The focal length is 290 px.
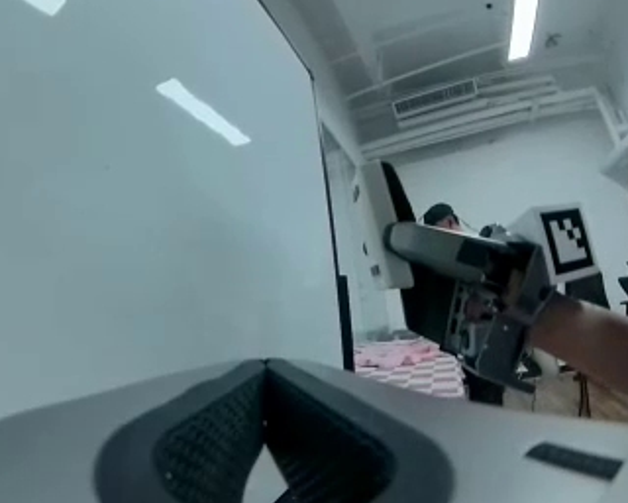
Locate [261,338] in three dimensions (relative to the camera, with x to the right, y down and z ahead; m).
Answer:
(-0.059, 0.103, 0.340)

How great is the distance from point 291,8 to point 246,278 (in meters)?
3.373

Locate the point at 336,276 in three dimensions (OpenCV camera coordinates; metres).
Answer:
(0.049, 0.054, 0.651)

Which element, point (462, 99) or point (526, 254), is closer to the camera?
point (526, 254)

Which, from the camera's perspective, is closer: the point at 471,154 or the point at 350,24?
the point at 350,24

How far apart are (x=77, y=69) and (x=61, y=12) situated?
0.054m

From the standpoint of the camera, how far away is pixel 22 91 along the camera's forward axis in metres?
0.114

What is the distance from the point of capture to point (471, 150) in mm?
4011

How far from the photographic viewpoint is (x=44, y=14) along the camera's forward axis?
0.118 meters

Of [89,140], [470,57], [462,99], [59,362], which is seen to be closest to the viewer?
[59,362]

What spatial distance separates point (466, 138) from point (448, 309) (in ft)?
15.313

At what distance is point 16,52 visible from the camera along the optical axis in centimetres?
10.5

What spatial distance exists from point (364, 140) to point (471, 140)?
1.606 m

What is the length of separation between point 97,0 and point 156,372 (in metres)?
0.320

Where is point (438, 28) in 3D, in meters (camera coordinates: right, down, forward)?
(1.557, -2.526, 2.849)

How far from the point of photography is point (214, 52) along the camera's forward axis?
1.078 feet

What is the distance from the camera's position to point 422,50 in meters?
3.158

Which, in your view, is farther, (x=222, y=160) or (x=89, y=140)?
(x=222, y=160)

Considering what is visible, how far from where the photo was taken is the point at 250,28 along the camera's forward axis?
0.447m

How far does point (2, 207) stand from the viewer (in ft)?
0.354

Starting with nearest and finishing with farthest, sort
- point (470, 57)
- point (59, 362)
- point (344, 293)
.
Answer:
point (59, 362) → point (344, 293) → point (470, 57)

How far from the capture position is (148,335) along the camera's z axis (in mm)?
196

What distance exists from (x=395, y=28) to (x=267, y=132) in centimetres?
351.6
